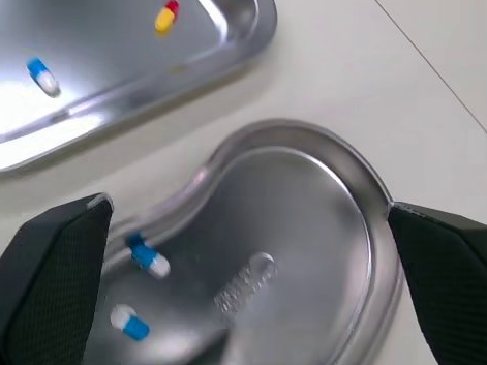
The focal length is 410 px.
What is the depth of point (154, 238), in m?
0.19
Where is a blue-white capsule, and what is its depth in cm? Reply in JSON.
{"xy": [124, 320], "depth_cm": 17.1}
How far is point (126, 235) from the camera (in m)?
0.17
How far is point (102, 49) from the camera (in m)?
0.22
